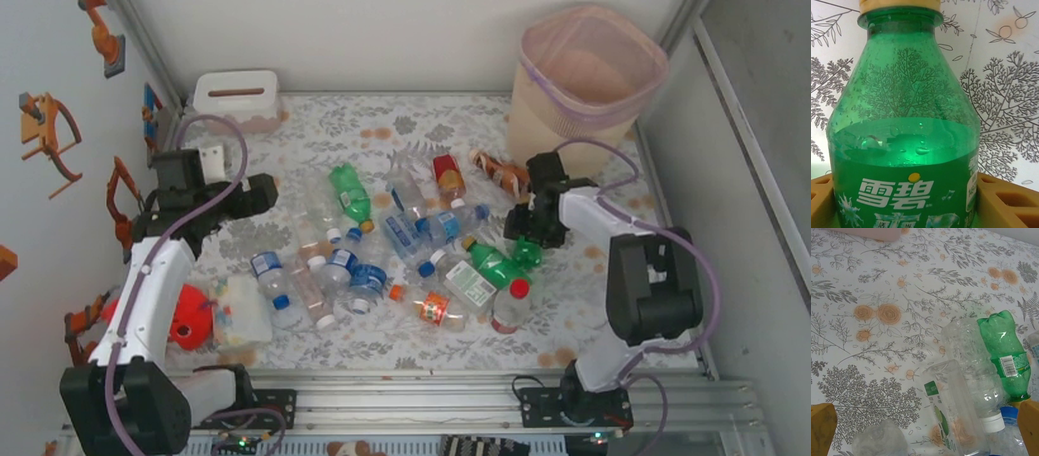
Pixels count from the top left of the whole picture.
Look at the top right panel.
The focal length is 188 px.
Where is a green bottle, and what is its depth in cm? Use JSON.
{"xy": [904, 142], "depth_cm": 5.7}
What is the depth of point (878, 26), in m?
0.070
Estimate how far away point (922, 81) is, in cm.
6.3
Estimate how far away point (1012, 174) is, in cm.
11.9
